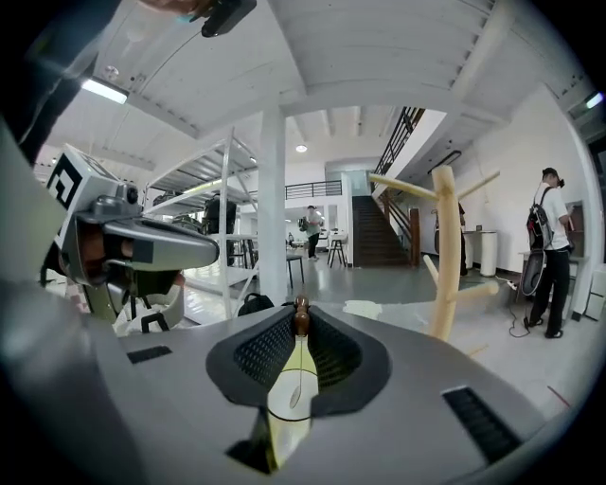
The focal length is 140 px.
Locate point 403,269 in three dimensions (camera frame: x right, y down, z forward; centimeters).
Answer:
(212.0, 63.5, 266.5)

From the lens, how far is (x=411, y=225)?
2.83 meters

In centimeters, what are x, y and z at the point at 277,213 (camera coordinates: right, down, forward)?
(-27.1, -26.8, 143.4)

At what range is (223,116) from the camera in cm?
161.7

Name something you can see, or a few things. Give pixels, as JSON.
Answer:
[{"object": "spoon", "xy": [300, 323]}]

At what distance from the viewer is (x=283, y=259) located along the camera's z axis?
156.4 cm

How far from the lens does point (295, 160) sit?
6579mm

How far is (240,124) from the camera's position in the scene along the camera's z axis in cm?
163.8

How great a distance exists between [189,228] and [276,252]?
1.11 meters

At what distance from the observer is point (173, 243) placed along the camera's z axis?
3.98 inches

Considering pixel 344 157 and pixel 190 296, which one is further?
pixel 344 157

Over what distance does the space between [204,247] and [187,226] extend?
5.929 feet

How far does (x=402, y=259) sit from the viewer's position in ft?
10.26

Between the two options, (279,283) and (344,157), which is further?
(344,157)

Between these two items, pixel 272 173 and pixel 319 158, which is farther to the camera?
pixel 319 158

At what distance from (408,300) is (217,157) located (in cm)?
268.7

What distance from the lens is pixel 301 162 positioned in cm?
652.7

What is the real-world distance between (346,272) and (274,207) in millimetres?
1993
